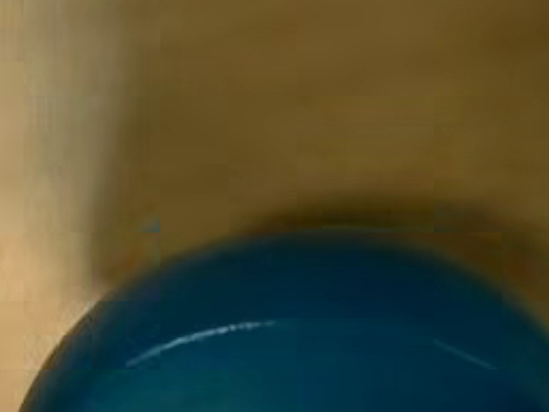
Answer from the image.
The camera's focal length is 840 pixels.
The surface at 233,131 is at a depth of 4 inches.
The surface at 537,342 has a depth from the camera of 3 inches.
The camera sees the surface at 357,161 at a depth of 4 inches.
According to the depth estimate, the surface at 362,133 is 4 inches from the camera.
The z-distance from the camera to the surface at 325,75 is 4 inches.
